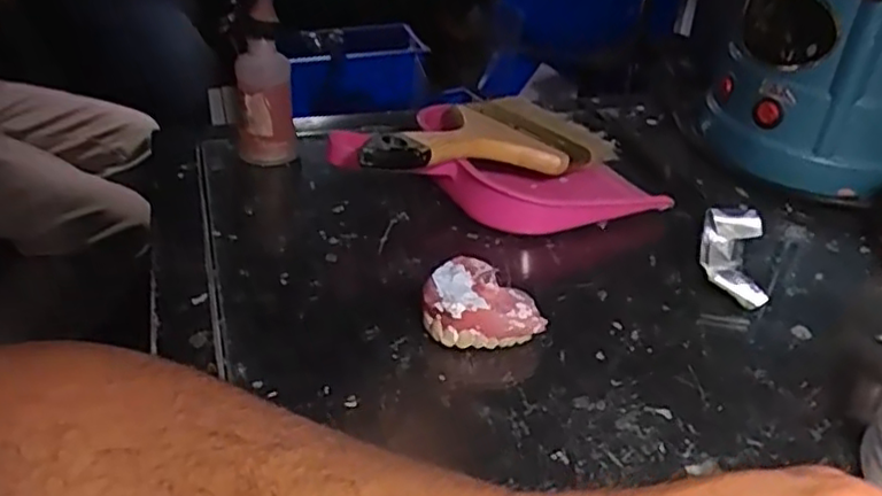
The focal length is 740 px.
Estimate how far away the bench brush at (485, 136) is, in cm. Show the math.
Edges: (365, 141), (613, 149)
True size across the view: about 16.4 cm
Size in pixels = sqrt((613 - 365)^2 + (149 - 141)^2) = 248 px
Distance = focal length * true size / size in pixels = 740 * 16.4 / 248 = 48.9 cm
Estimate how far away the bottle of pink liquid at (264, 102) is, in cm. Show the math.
Edges: (262, 38), (268, 165)
True size across the view: about 8.8 cm
Size in pixels = sqrt((268 - 262)^2 + (165 - 38)^2) = 127 px
Distance = focal length * true size / size in pixels = 740 * 8.8 / 127 = 51.3 cm
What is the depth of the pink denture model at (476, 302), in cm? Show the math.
Edges: (422, 320), (547, 320)
True size across the view: about 6.6 cm
Size in pixels = 547 - 422 = 125 px
Distance = focal length * true size / size in pixels = 740 * 6.6 / 125 = 39.1 cm
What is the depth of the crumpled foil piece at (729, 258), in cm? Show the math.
Edges: (741, 206), (749, 310)
True size across the view: about 6.3 cm
Size in pixels = sqrt((749 - 741)^2 + (310 - 206)^2) = 104 px
Distance = focal length * true size / size in pixels = 740 * 6.3 / 104 = 44.8 cm
